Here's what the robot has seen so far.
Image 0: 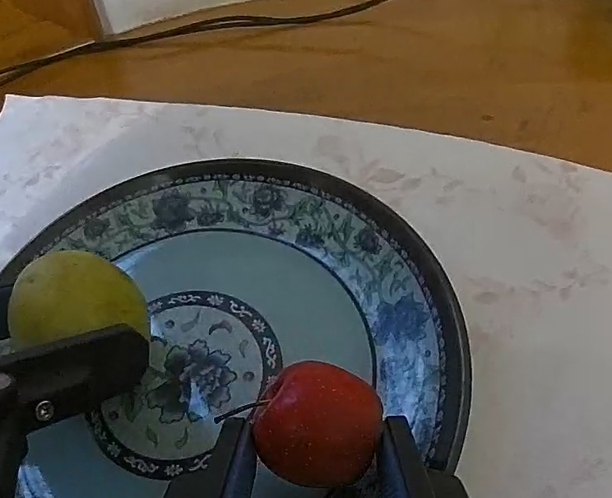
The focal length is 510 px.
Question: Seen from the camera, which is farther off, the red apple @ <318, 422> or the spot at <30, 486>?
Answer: the spot at <30, 486>

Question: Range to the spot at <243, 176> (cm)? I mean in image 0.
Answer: Its depth is about 19.7 centimetres.

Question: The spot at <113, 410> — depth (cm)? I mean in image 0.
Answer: About 14.8 centimetres.

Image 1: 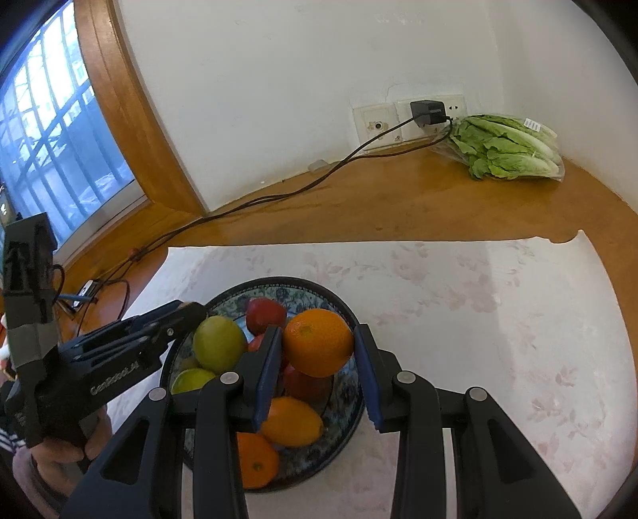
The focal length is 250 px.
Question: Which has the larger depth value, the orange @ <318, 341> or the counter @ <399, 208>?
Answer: The farther one is the counter.

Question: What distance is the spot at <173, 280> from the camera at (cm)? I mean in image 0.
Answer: Its depth is about 18.1 centimetres.

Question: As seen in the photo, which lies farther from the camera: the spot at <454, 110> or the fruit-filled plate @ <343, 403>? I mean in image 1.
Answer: The spot at <454, 110> is further.

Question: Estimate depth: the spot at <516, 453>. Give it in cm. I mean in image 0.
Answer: About 12.6 centimetres.

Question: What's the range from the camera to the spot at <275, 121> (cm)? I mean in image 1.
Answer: It's 37.6 centimetres away.

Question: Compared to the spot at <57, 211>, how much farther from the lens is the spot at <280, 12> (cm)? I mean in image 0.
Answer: I'd say 15.6 centimetres.

